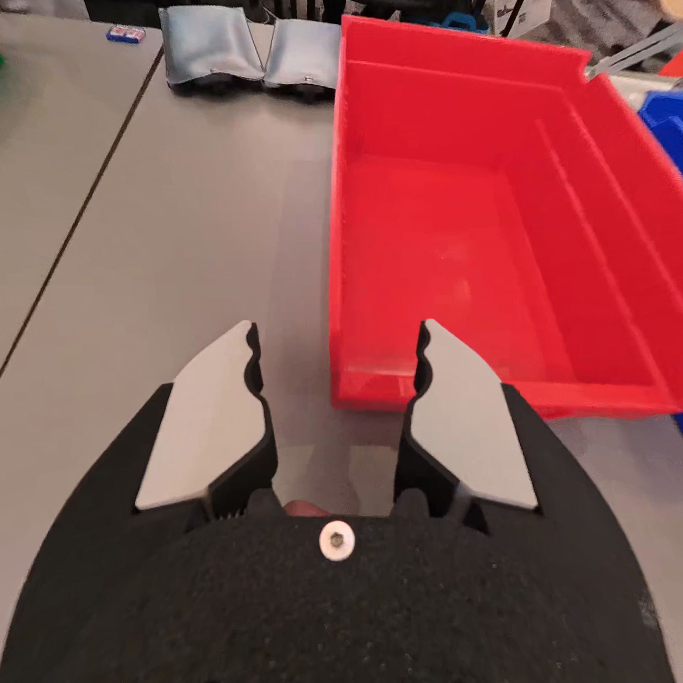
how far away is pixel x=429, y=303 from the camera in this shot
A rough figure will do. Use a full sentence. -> From the lens, pixel x=429, y=303 is about 24 cm away.
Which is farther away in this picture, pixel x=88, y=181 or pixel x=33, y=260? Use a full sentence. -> In terms of distance to the camera, between pixel x=88, y=181 and pixel x=33, y=260 the larger belongs to pixel x=88, y=181.
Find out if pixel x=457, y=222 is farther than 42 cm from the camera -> Nope.
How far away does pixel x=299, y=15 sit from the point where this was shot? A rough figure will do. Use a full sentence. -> The picture puts pixel x=299, y=15 at a depth of 195 cm.
